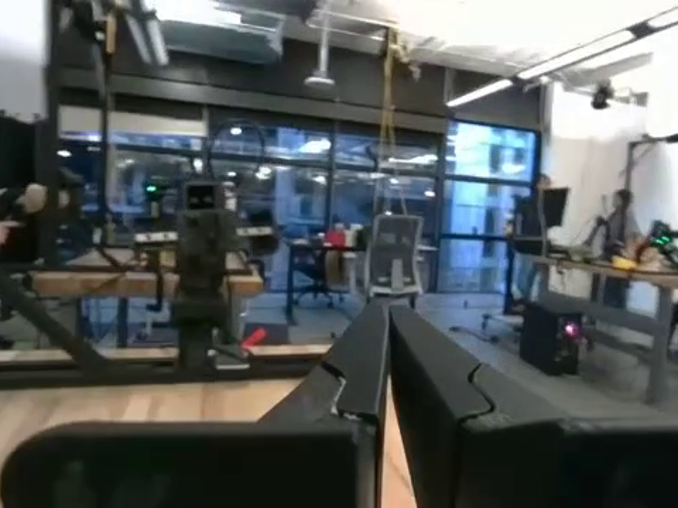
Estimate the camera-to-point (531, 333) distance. 361 cm.
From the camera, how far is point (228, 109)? 491 cm.
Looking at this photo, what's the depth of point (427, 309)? 518 cm.
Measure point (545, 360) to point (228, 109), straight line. 390 cm.
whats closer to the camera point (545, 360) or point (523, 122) Point (545, 360).
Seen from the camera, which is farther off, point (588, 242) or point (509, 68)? Point (509, 68).
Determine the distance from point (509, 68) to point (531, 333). 300 cm.
